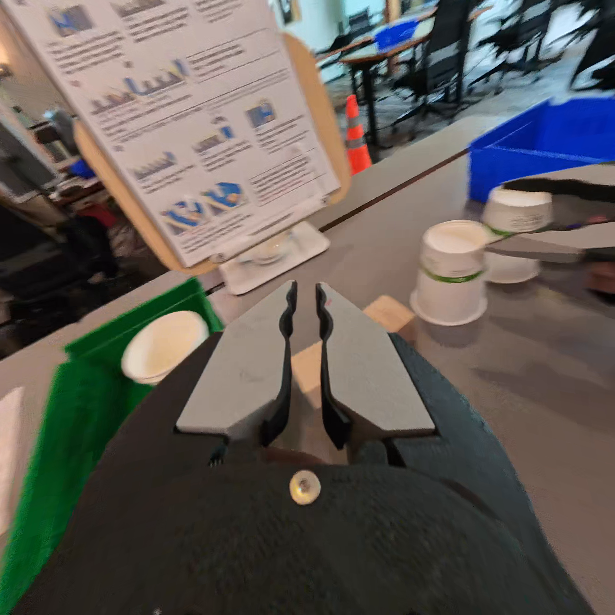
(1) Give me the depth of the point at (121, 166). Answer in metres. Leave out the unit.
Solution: 0.33
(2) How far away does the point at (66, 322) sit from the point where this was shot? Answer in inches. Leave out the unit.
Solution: 82
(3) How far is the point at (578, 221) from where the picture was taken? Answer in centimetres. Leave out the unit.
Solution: 26
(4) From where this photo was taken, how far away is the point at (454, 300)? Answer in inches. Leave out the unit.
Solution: 12
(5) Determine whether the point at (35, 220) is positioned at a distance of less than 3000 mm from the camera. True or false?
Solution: true
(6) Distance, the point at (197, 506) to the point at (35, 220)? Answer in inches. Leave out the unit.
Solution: 87
